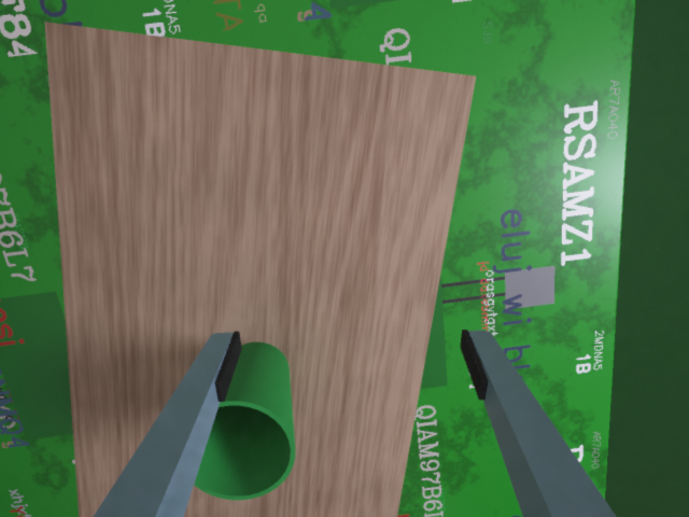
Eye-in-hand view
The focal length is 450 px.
The actual distance between pixel (x=480, y=195) and the cup at (x=249, y=434) is close to 9.3 inches.
The cup at (x=249, y=434) lies at roughly 12.6 inches from the camera.
Pixel (x=445, y=153) is at a depth of 12.3 inches.
Looking through the camera, pixel (x=30, y=287) is about 12.9 inches away.
Going straight from pixel (x=324, y=239) to pixel (x=30, y=287) covers 8.5 inches.
In this image, the depth of pixel (x=480, y=195) is roughly 12.7 inches.
The actual distance between pixel (x=202, y=203) and pixel (x=445, y=153) is close to 6.8 inches.
